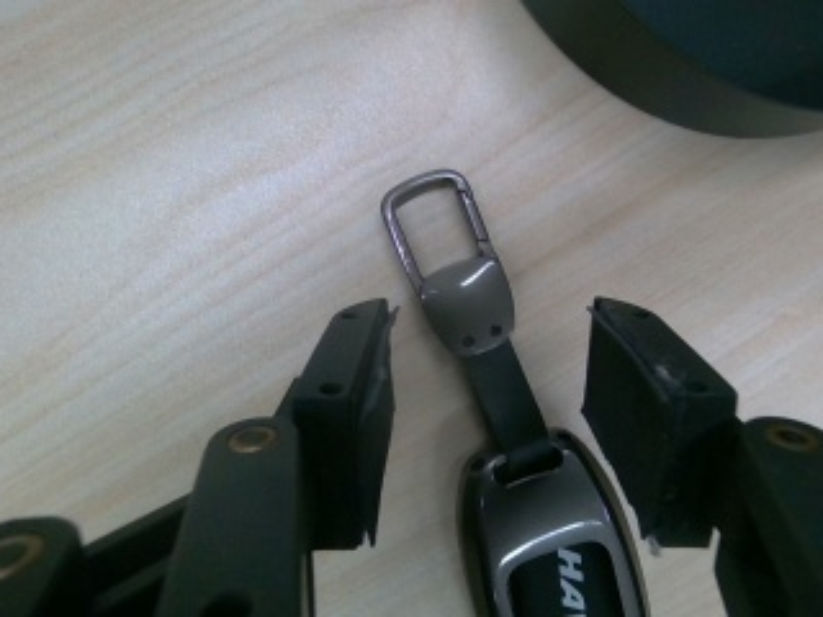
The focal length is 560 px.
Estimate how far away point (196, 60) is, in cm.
12.2
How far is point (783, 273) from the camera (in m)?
0.145
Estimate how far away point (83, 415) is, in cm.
12.7
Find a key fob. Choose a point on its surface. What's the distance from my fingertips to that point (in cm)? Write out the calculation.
Where the fingertips would meet: pixel (485, 345), depth ≈ 11.4 cm
Key fob: pixel (543, 533), depth ≈ 12.1 cm
Ahead = object depth - fingertip depth = 12.1 - 11.4 = 0.7 cm
Right of the fingertips ≈ 1.4 cm
Down from the fingertips ≈ 4.1 cm
Straight-line distance = √(ahead² + right² + down²) = √(0.7² + 1.4² + 4.1²) = 4.4 cm
